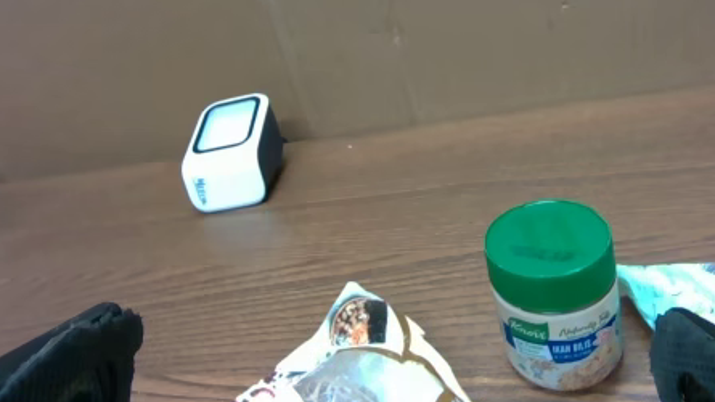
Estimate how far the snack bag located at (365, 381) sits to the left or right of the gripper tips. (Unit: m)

My estimate is 0.023 metres to the left.

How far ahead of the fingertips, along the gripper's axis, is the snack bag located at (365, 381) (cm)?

Something like 13.1 centimetres.

